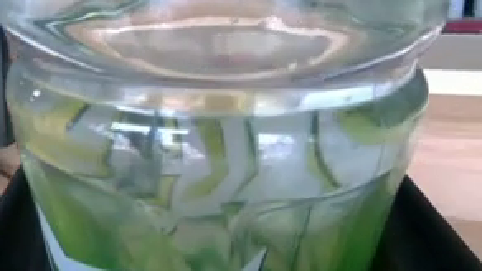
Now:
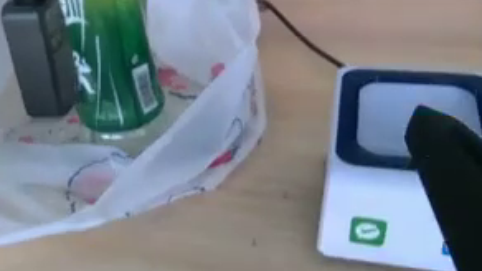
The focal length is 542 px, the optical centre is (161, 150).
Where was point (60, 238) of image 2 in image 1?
out of view
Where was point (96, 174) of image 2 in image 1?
out of view
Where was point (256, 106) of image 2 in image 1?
out of view
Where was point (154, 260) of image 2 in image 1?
out of view
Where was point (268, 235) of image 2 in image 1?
out of view
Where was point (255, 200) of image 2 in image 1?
out of view
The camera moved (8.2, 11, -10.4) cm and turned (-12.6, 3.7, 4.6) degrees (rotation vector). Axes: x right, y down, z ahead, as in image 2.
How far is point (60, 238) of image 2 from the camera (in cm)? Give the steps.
Same point in image 1: out of view, so can't triangulate
Depth by eye ≈ 32.9 cm
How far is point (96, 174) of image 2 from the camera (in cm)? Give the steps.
Same point in image 1: out of view, so can't triangulate
Depth by eye ≈ 37.0 cm
